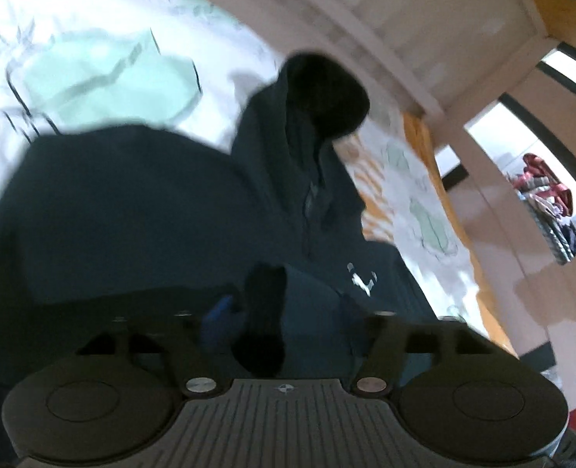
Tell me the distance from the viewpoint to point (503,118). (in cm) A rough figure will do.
94 cm

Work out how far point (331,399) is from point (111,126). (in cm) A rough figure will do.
21 cm

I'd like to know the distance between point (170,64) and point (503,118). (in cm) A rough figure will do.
132 cm

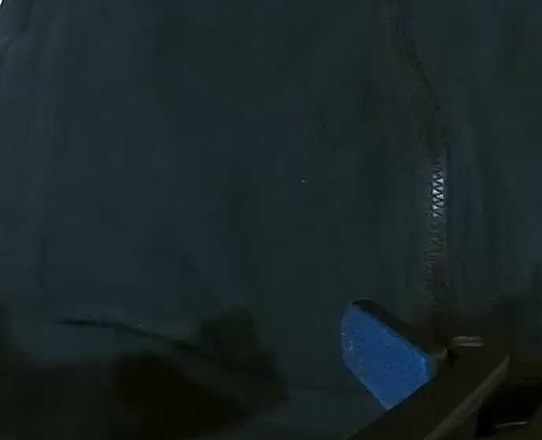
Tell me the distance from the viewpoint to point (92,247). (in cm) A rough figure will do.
20 cm

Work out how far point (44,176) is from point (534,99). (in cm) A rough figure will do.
24 cm

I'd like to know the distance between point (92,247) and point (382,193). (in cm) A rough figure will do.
11 cm

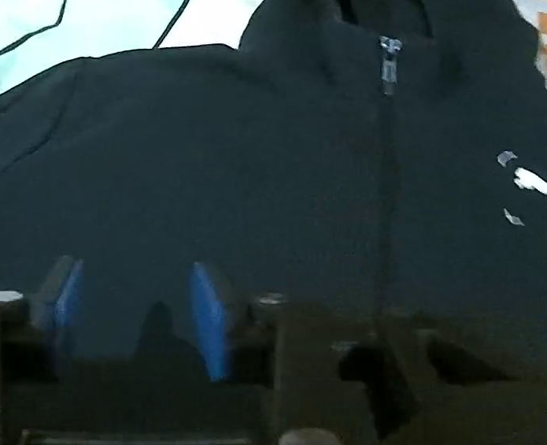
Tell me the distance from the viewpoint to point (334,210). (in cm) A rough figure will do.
24 cm

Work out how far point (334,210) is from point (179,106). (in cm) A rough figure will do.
10 cm

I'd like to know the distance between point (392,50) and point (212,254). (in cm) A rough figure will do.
15 cm

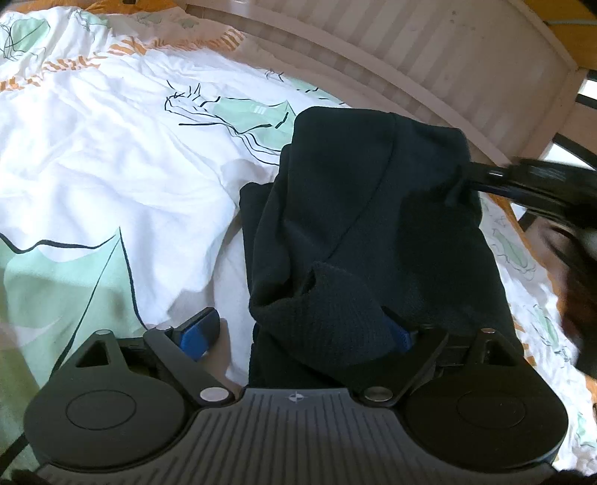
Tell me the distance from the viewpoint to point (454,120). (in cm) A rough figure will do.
97 cm

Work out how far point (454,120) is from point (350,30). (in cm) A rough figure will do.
58 cm

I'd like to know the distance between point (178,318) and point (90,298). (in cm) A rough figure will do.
4 cm

